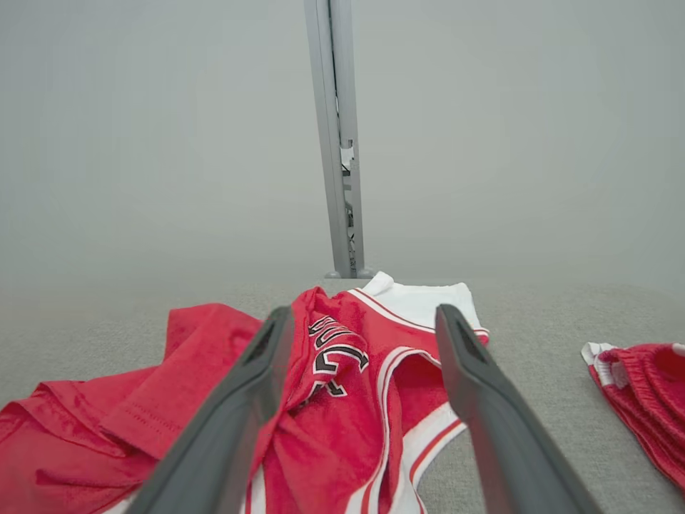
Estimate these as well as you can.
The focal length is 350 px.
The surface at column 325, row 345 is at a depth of 0.27 m.
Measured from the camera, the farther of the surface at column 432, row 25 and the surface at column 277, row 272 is the surface at column 277, row 272.
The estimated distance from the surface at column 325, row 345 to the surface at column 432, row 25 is 0.55 m.
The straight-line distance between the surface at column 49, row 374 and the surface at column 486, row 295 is 0.43 m.
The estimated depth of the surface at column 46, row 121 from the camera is 0.71 m.
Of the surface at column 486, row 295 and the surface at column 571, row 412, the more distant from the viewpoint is the surface at column 486, row 295.
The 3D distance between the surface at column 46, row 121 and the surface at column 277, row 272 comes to 0.53 m.
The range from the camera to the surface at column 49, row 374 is 0.31 m.
